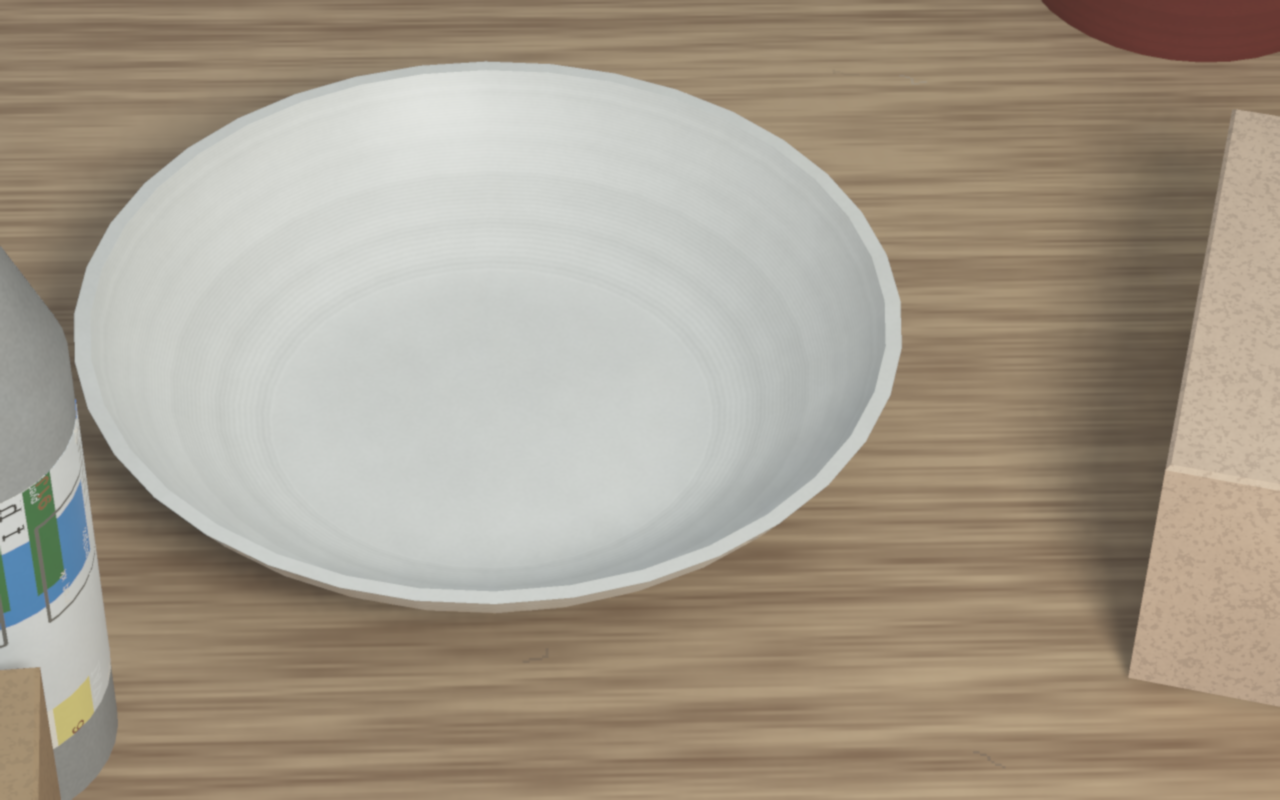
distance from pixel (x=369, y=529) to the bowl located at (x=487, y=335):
60mm.
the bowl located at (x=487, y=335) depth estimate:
644mm.
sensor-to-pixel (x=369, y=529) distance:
602mm.
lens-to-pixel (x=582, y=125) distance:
665mm.
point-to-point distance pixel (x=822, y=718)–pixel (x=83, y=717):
131mm.
